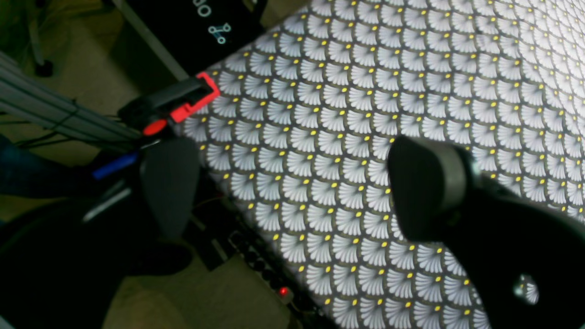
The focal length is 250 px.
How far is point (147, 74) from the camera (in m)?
1.070
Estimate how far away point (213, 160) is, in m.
0.253
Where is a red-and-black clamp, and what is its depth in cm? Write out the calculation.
Position in the image: (159, 110)
Opposite edges: (127, 125), (214, 83)
Apparent size = √((214 − 127)² + (125 − 83)²) = 97 px
Actual size ≈ 9.2 cm
Depth = focal length × actual size ÷ apparent size = 250 × 9.2 ÷ 97 = 23.7 cm
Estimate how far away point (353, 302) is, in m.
0.240
